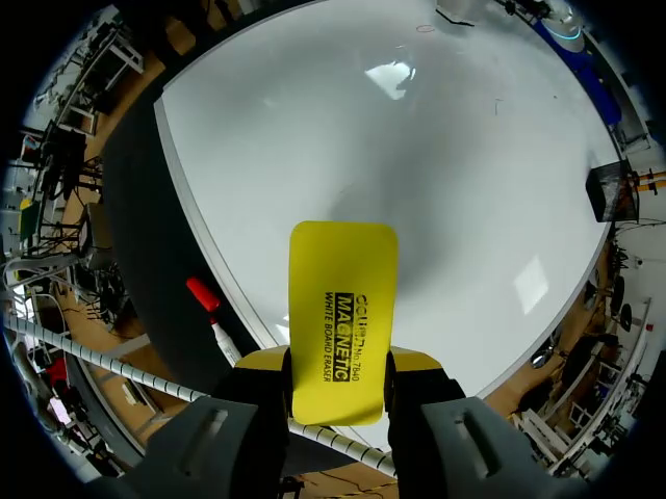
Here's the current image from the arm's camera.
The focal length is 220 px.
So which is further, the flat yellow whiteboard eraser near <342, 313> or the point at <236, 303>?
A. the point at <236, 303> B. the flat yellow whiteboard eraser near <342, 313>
A
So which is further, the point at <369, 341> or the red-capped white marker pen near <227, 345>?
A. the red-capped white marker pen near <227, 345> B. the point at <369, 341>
A
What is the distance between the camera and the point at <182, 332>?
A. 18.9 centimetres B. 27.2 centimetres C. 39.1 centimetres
A
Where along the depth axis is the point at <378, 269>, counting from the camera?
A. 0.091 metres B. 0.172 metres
A
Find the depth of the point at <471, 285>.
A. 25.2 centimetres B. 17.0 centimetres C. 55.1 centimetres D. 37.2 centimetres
B
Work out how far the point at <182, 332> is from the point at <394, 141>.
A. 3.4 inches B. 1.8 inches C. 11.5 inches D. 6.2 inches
C
